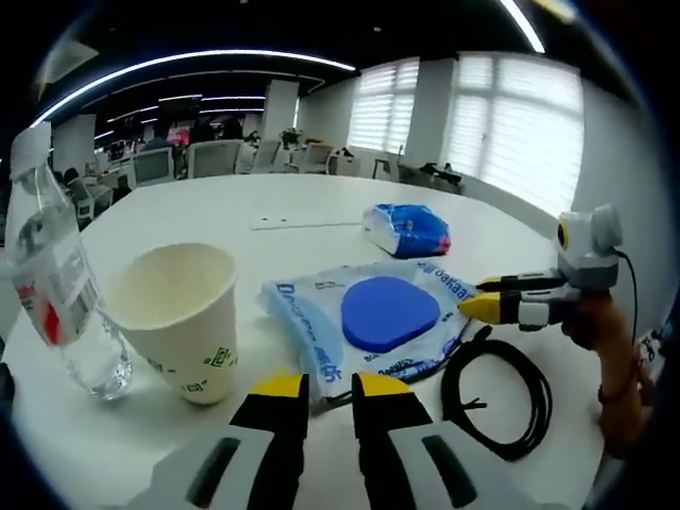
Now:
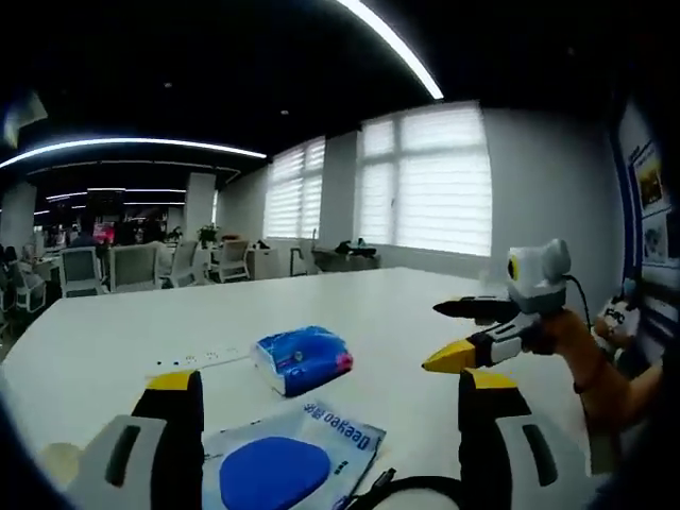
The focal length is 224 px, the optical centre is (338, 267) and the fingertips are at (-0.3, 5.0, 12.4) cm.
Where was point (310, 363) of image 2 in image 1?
[418, 234]
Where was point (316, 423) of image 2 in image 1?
[427, 276]
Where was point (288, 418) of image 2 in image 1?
[403, 266]
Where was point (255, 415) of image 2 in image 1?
[373, 260]
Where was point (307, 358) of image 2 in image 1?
[416, 229]
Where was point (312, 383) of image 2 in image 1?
[417, 252]
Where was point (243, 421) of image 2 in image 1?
[363, 263]
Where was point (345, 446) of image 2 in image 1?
[451, 300]
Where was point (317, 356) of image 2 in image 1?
[424, 230]
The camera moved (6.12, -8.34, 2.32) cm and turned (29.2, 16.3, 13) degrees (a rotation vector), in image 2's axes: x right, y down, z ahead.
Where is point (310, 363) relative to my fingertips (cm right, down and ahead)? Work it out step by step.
In image 1: (418, 234)
Lens distortion: too large to triangulate
Depth by eye: about 32.1 cm
Right of the camera: about -4.4 cm
Down from the camera: about 14.7 cm
Offset = (right, down, depth) - fingertips = (-4.4, 14.7, 32.1) - (-0.3, 5.0, 12.4) = (-4.1, 9.7, 19.7) cm
Between the fingers? no
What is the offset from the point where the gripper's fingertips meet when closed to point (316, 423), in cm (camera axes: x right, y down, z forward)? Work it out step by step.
In image 1: (427, 276)
Lens distortion: too large to triangulate
Depth by eye: about 21.3 cm
Right of the camera: about -2.6 cm
Down from the camera: about 18.0 cm
Offset = (right, down, depth) - fingertips = (-2.6, 18.0, 21.3) - (-0.3, 5.0, 12.4) = (-2.3, 13.0, 8.9) cm
Between the fingers? no
